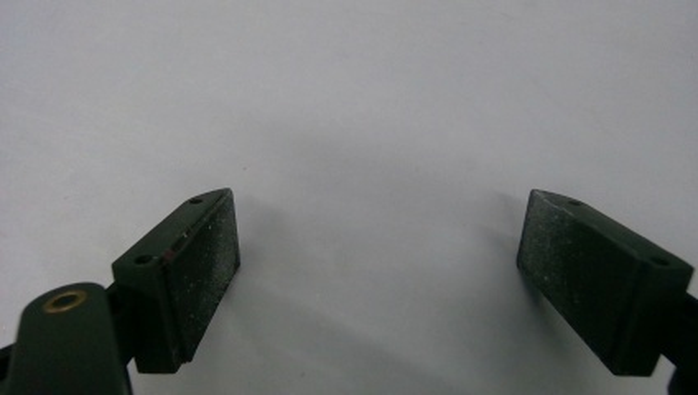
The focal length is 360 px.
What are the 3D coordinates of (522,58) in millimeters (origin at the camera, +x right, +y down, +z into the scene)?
(77, -61, 157)

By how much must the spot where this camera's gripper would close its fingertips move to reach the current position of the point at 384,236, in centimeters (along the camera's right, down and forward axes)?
(0.4, 0.8, 1.7)

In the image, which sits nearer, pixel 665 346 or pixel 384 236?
pixel 665 346

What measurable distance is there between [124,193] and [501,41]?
0.167 metres

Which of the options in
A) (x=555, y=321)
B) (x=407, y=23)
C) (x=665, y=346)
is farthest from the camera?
(x=407, y=23)

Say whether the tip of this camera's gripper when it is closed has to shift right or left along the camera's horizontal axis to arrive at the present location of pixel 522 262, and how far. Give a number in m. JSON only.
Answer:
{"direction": "right", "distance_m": 0.041}

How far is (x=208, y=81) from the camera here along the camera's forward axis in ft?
0.489

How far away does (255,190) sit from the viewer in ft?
0.441

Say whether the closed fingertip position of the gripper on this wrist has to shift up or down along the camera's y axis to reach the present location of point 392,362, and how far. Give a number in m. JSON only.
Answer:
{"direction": "down", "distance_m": 0.048}

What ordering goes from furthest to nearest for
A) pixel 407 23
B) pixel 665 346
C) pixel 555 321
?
pixel 407 23 → pixel 555 321 → pixel 665 346

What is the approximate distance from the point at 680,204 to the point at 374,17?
0.473 ft

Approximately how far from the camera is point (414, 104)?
0.483 ft

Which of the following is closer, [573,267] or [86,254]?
[573,267]

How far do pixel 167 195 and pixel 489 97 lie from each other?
0.446 feet

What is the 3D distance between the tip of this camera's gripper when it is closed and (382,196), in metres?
0.024

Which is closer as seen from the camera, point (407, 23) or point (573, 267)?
point (573, 267)

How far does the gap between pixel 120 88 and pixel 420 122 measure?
125 millimetres

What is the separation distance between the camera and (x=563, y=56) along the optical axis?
15.8 centimetres

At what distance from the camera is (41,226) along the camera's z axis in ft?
0.431

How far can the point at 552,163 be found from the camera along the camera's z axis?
0.143m

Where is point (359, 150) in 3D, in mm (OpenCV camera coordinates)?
(4, -18, 141)

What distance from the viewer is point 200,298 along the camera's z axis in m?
0.078

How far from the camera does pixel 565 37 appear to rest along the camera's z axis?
159 millimetres

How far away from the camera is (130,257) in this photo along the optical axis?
0.065m

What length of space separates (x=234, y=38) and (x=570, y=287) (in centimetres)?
15.2

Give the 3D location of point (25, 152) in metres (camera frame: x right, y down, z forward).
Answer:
(-0.125, -0.017, 0.137)

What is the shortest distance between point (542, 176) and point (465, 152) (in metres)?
0.032
